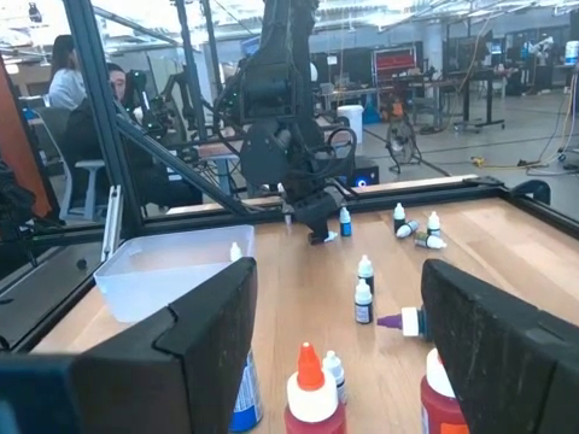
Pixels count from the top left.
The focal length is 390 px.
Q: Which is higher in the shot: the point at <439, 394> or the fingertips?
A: In the shot, the fingertips appear higher than the point at <439, 394>.
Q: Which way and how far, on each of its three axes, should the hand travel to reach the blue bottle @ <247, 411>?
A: The move is 0.054 m to the left, 0.191 m down and 0.130 m forward.
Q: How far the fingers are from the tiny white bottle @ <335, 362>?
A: The gap is 0.220 m.
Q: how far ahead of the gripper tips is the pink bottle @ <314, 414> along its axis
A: The pink bottle @ <314, 414>: 0.059 m.
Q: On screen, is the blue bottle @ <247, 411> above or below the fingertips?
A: In the frame, the blue bottle @ <247, 411> is below the fingertips.
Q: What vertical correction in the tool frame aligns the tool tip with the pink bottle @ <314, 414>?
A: Move 0.115 m down.
